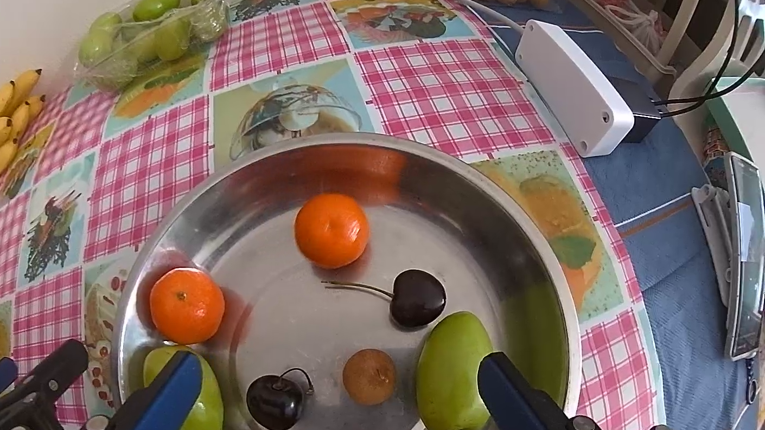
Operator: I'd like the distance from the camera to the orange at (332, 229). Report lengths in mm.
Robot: 158 millimeters
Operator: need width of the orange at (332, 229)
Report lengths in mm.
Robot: 36 millimeters
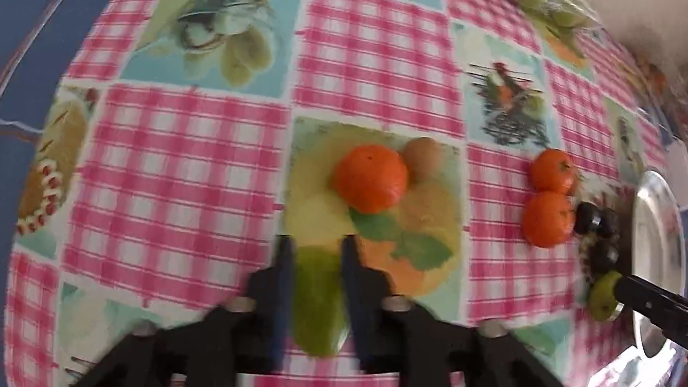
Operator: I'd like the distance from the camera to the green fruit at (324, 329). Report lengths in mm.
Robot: 108 millimeters
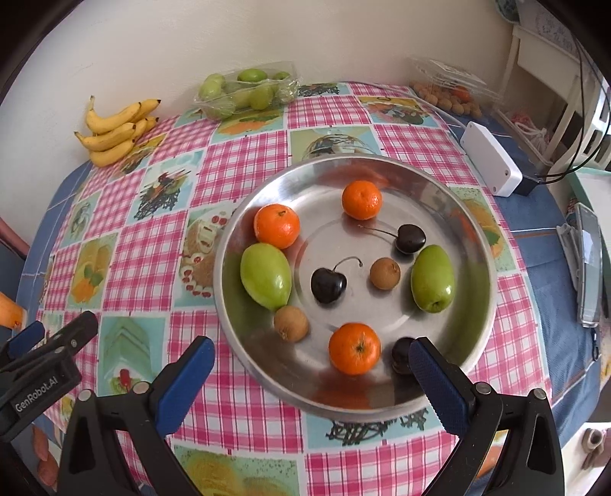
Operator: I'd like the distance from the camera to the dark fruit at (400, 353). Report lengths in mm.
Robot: 148 millimeters
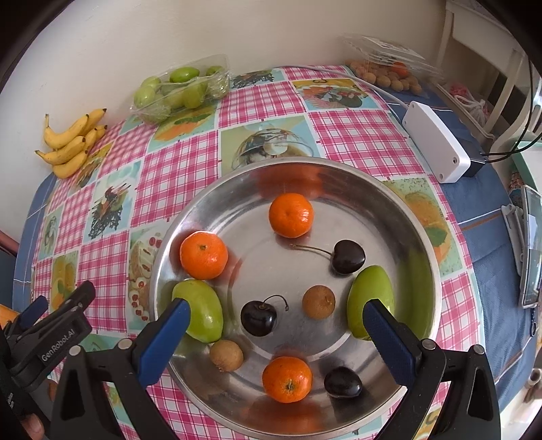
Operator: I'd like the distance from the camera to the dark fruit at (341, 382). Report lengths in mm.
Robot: 116 millimeters
